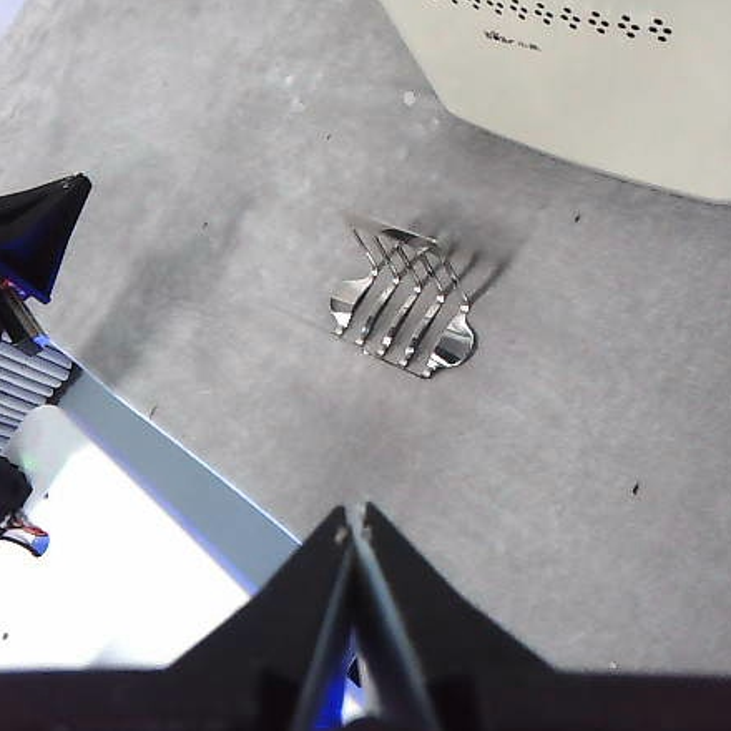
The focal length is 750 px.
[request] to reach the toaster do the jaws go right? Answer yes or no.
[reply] Yes.
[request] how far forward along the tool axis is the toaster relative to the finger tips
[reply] 0.231 meters.
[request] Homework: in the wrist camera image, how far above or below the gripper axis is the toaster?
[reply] 0.070 meters up.
